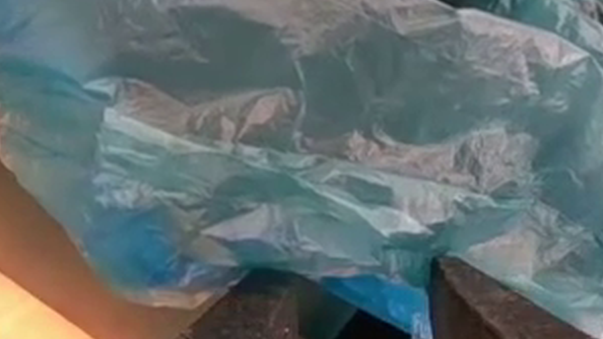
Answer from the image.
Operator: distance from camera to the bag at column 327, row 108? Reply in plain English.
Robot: It's roughly 11.4 centimetres from the lens.
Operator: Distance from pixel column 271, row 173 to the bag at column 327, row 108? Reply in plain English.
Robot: Close to 1.7 centimetres.
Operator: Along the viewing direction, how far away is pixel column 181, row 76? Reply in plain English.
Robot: 11.4 centimetres or so.
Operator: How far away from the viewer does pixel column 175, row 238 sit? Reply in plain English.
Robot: Maybe 10.7 centimetres.
